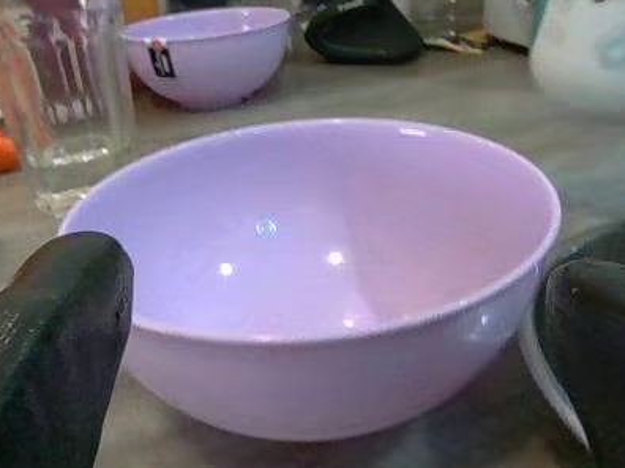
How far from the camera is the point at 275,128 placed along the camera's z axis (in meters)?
0.249

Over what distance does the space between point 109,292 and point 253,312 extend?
13.5 centimetres

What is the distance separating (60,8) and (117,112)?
0.061 metres

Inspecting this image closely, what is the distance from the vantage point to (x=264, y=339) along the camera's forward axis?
5.10 inches

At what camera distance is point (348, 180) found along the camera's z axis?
24.3 centimetres

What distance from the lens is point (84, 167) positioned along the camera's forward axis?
333 mm

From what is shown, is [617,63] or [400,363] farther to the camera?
[617,63]

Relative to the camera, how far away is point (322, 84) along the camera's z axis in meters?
0.552

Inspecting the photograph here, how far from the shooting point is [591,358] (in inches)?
3.48

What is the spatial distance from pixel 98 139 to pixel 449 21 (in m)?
0.456

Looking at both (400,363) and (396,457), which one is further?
(396,457)

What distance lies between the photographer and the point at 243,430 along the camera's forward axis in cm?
16.5

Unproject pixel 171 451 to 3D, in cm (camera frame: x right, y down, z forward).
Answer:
(-4.1, 6.4, 18.6)

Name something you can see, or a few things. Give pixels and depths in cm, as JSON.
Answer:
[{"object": "lilac bowl", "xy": [324, 270], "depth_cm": 23.6}]

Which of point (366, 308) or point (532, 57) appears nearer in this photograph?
point (366, 308)

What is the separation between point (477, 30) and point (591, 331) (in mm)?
635

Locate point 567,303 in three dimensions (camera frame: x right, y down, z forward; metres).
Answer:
(0.037, 0.010, 0.095)

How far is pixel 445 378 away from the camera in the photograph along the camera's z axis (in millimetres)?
157
